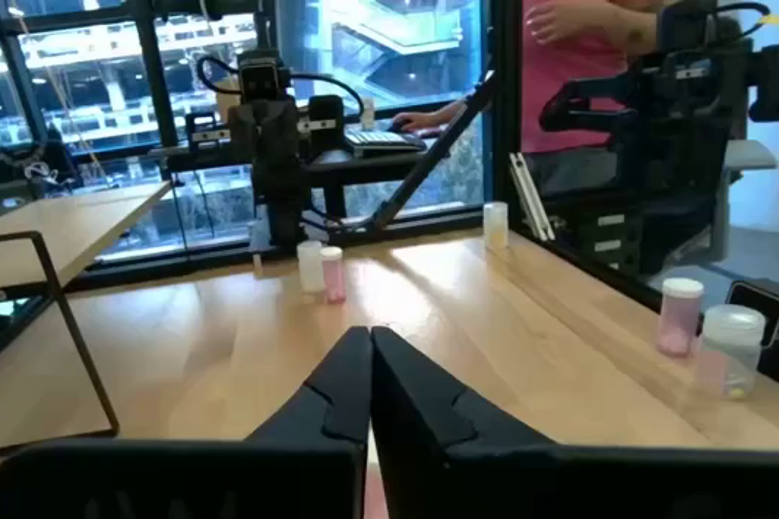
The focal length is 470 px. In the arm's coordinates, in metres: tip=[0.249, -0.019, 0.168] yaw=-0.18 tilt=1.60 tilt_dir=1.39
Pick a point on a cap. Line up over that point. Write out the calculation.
Cap: pixel (678, 287)
Spot straight below the gripper: below the picture
Gap right in the picture ≈ 0.262 m
Gap up in the picture ≈ 0.258 m
Picture right, in the arm's axes = (cos(yaw), sin(yaw)) = (cos(-0.18), sin(-0.18)) = (0.984, -0.179)
Picture up, in the arm's axes = (-sin(yaw), cos(yaw)) = (0.179, 0.984)
Move = gap right × picture right + gap up × picture up = 0.262 × (0.984, -0.179) + 0.258 × (0.179, 0.984) = (0.304, 0.207) m
New position = tip + move = (0.249, -0.019) + (0.304, 0.207) = (0.553, 0.188) m
Length of the move = √(0.304² + 0.207²) = 0.368 m
Lined up to begin with (within 0.02 m)? 0.368 ≥ 0.02, so no
